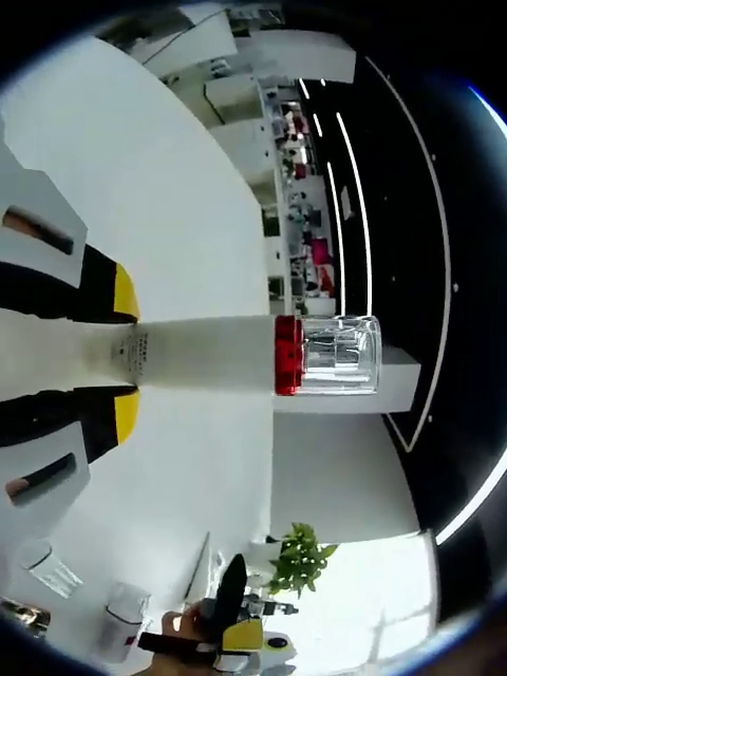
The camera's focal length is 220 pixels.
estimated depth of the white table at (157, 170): 17 cm
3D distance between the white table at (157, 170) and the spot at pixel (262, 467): 94 cm
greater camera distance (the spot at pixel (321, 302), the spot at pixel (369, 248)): the spot at pixel (321, 302)
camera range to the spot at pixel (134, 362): 10 cm
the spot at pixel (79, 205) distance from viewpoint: 10 cm
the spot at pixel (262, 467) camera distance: 81 cm
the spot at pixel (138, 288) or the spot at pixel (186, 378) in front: the spot at pixel (186, 378)
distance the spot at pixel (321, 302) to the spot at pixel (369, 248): 172 cm
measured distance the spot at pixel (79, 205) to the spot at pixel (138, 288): 9 cm
